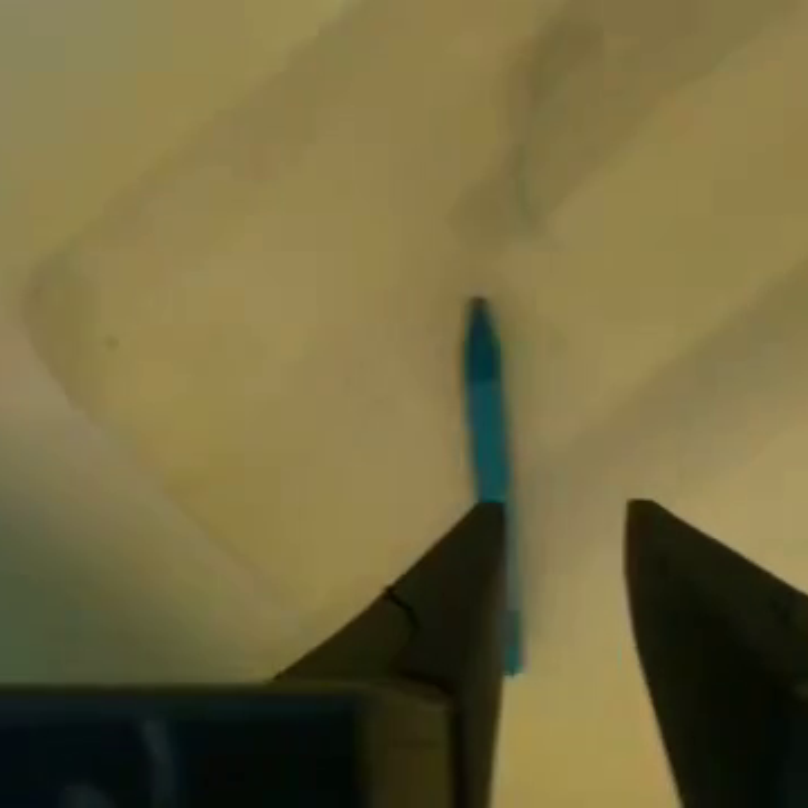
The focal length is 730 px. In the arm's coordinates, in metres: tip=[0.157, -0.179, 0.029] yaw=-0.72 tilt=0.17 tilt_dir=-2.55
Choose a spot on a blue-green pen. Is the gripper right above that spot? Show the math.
Blue-green pen: at (485, 427)
Going straight down, the gripper lands at: (563, 425)
Gap right in the image ≈ -0.016 m
Gap up in the image ≈ 0.000 m
Image right, in the arm's axes = (cos(yaw), sin(yaw)) = (cos(-0.72), sin(-0.72)) = (0.752, -0.659)
Image up, in the arm's axes = (-sin(yaw), cos(yaw)) = (0.659, 0.752)
Move = gap right × image right + gap up × image up = -0.016 × (0.752, -0.659) + 0.000 × (0.659, 0.752) = (-0.012, 0.011) m
Goal = tip + move = (0.157, -0.179) + (-0.012, 0.011) = (0.145, -0.168) m
Distance to move = √((-0.012)² + 0.011²) = 0.016 m
Lined up (within 0.02 m)? 0.016 < 0.02, so yes
